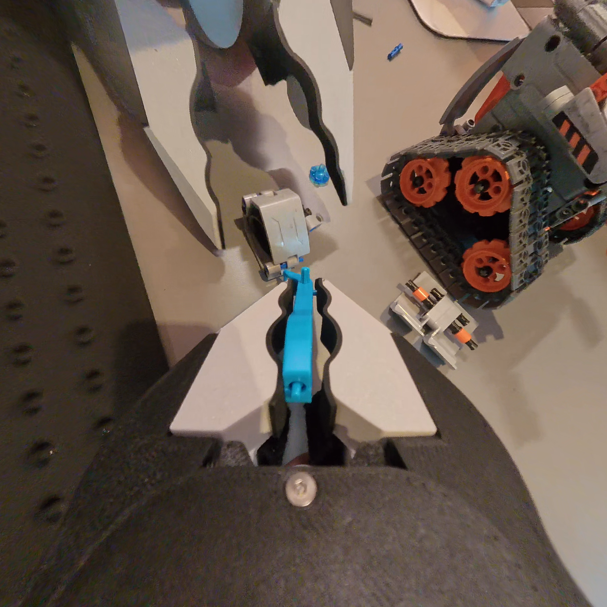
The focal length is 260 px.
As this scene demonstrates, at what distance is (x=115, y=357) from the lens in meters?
0.126

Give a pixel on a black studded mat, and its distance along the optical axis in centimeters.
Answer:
(41, 231), 13.4 centimeters

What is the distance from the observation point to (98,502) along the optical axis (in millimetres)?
50

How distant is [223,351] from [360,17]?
0.372 metres

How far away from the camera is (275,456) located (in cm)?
14.2

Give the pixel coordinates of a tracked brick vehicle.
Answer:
[466, 224]

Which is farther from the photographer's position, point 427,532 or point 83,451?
point 83,451

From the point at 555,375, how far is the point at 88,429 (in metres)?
0.296

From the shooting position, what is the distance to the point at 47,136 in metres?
0.150

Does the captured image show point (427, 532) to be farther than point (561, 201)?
No

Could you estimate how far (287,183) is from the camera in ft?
0.651

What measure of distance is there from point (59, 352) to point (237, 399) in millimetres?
106

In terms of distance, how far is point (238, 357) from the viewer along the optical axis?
3.29 inches

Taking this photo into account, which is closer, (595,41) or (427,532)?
(427,532)

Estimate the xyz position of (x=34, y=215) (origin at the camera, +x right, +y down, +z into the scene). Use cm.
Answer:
(-13.7, -4.5, 13.5)

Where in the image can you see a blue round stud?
[319,176]

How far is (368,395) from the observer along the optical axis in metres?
0.072

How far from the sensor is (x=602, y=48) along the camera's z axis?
11.4 cm

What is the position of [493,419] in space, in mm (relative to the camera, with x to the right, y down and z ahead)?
(129, 78, 176)

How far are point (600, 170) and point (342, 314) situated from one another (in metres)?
0.135
